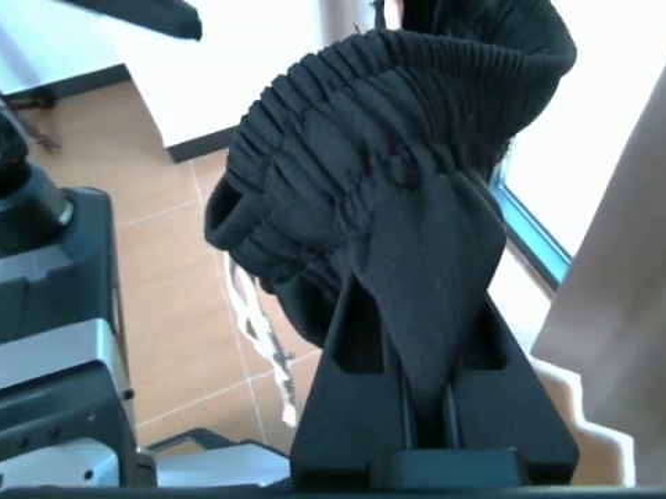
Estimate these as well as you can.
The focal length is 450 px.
Which has more distance from the camera: pixel (54, 51) or pixel (215, 81)? Reply in plain English.
That would be pixel (54, 51).
Which has more distance from the camera: pixel (515, 214) or pixel (221, 413)? Reply in plain English.
That would be pixel (515, 214).
Which has more distance from the camera: pixel (601, 64) or pixel (526, 233)? Reply in plain English.
That would be pixel (526, 233).
From where this photo was taken, how far away is pixel (139, 383) in centimeters? Reply in plain English.
135 centimeters, roughly.
what's the real distance pixel (215, 81) to pixel (601, 64)
(Unit: centimeters) Reply in plain English.
Around 147 centimeters, point to point.
